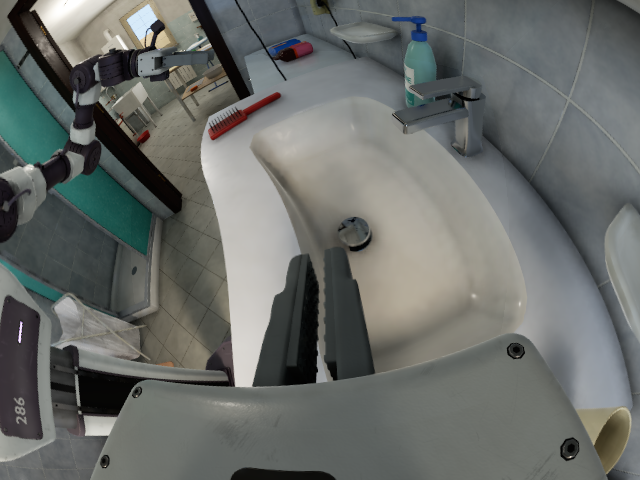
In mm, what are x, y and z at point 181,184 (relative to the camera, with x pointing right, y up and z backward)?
(-1326, 531, -2004)

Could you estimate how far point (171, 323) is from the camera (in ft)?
4.302

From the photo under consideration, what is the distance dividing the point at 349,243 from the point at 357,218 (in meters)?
0.052

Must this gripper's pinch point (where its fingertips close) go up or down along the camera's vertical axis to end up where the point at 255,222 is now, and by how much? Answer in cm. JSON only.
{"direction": "up", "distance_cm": 3.5}

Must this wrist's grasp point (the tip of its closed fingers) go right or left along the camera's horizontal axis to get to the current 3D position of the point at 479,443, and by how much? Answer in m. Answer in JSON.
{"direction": "right", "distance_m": 0.024}

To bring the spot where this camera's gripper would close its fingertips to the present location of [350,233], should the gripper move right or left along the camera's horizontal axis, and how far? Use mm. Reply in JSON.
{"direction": "right", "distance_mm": 52}

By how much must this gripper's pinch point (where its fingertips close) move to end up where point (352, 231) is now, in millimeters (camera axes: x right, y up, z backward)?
(56, 23, -270)

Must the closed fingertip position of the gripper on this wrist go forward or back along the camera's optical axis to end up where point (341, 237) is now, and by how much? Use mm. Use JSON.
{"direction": "forward", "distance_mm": 274}

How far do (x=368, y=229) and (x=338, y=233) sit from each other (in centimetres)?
5.3

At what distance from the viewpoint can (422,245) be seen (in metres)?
0.397

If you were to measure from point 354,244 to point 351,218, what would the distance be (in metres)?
0.053

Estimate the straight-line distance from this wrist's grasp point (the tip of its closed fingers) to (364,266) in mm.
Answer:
275

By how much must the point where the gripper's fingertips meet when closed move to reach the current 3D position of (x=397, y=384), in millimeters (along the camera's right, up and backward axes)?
(14, -19, 108)

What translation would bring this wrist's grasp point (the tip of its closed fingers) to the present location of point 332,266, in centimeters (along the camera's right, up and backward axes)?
(0.5, -0.4, 3.9)

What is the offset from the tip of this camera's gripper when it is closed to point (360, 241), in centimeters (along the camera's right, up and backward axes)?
(6.8, 0.5, -26.2)

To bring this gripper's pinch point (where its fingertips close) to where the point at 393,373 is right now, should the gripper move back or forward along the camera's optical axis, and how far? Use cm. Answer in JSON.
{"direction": "back", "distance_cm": 10.4}

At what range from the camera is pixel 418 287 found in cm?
36.4

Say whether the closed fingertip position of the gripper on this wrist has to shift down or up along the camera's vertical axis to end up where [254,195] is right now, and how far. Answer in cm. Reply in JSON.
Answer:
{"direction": "up", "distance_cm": 8.4}

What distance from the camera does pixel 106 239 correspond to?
162.1 cm

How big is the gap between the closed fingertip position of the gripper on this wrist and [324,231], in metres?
0.308
